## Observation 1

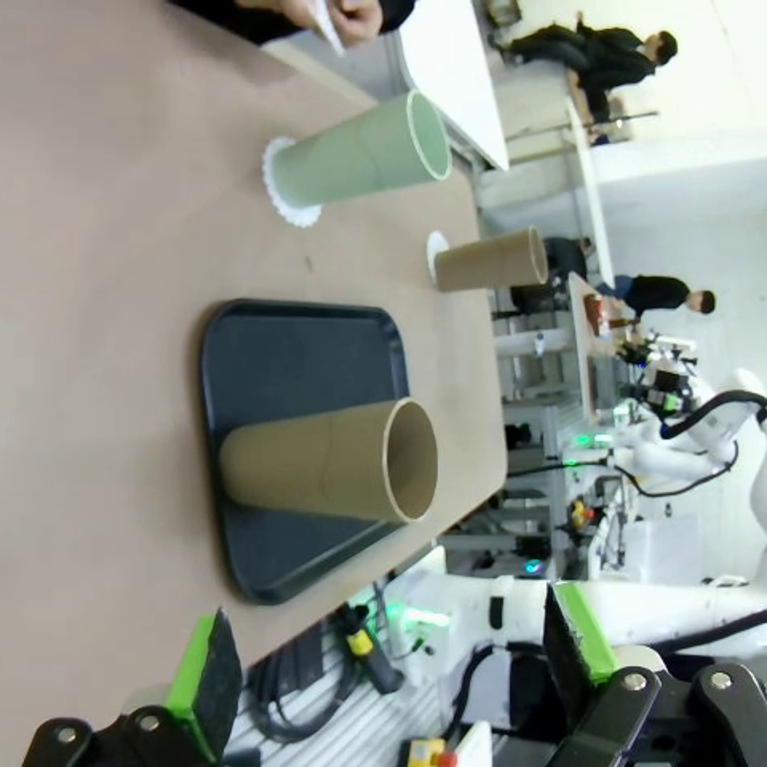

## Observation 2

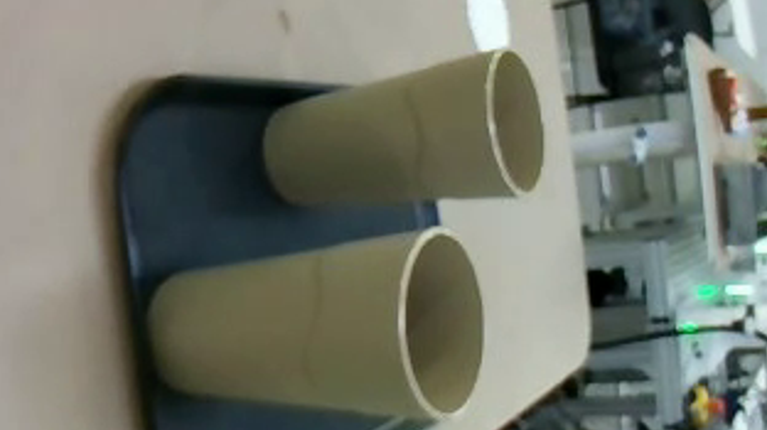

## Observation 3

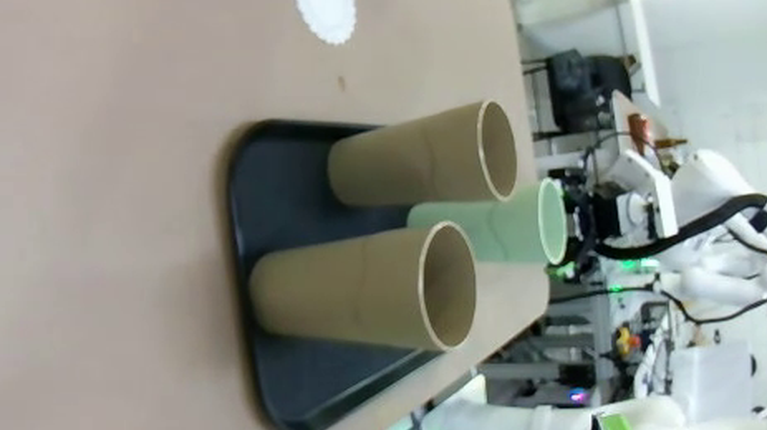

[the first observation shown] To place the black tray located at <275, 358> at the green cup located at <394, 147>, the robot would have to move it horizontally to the right in the image.
